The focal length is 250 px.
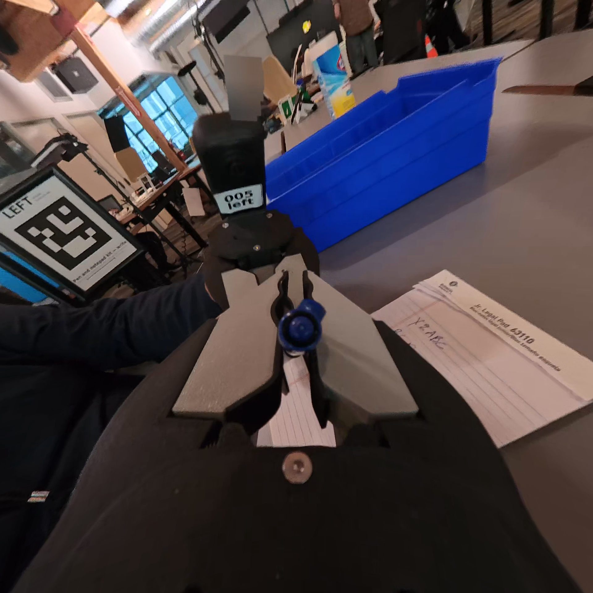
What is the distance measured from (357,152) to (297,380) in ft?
0.820

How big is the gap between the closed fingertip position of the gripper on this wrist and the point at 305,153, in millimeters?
387

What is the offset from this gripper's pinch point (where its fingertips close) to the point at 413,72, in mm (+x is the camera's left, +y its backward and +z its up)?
(-395, -690, 746)

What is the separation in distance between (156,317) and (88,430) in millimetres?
156

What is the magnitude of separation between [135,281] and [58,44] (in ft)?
16.555

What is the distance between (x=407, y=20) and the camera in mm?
1707

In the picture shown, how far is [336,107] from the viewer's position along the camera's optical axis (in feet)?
2.542

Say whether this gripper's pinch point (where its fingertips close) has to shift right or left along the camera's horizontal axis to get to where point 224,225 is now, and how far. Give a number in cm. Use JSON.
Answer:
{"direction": "left", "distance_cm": 6.4}

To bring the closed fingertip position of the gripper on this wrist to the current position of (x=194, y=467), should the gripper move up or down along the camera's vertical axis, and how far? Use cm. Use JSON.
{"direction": "down", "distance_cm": 4.9}

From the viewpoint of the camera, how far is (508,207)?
0.249 metres

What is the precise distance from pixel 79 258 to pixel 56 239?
0.230 ft

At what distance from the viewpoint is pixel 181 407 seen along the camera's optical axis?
6.5 centimetres

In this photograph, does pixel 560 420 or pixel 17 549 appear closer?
pixel 560 420

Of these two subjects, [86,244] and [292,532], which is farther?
[86,244]

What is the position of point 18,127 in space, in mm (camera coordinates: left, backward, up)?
(3902, -3491, 2368)

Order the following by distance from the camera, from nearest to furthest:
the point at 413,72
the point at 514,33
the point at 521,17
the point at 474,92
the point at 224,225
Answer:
the point at 224,225, the point at 474,92, the point at 413,72, the point at 514,33, the point at 521,17

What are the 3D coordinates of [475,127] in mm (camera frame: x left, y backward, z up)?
(-205, -285, 194)

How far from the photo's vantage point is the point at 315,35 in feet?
15.910

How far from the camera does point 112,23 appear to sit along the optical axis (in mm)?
4182

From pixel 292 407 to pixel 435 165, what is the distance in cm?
32.5

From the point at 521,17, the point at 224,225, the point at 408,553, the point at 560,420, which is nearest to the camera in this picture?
the point at 408,553

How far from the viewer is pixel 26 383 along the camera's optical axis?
31.2cm

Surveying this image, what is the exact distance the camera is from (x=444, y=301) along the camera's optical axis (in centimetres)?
21.1

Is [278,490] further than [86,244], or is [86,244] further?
[86,244]

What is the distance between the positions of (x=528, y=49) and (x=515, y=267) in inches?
24.77

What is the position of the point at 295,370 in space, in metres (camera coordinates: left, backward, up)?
(0.001, -0.236, -0.070)

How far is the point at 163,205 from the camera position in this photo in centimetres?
231.6
